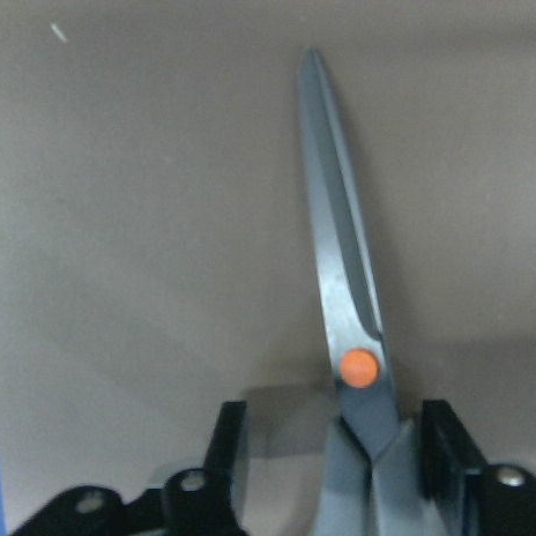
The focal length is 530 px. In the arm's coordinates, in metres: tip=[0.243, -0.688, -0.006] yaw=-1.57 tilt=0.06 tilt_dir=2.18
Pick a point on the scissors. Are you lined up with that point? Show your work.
Scissors: at (348, 300)
Where the gripper would land: (333, 470)
Offset right in the image ~ 0.004 m
Offset up in the image ~ 0.054 m
Image right, in the arm's axes = (cos(yaw), sin(yaw)) = (cos(-1.57), sin(-1.57)) = (0.001, -1.000)
Image up, in the arm's axes = (-sin(yaw), cos(yaw)) = (1.000, 0.001)
Move = offset right * image right + offset up * image up = 0.004 * (0.001, -1.000) + 0.054 * (1.000, 0.001) = (0.054, -0.004) m
New position = tip + move = (0.243, -0.688) + (0.054, -0.004) = (0.297, -0.692) m
Distance to move = sqrt(0.054**2 + (-0.004)**2) = 0.054 m
Lined up (within 0.02 m)? 0.054 >= 0.02, so no
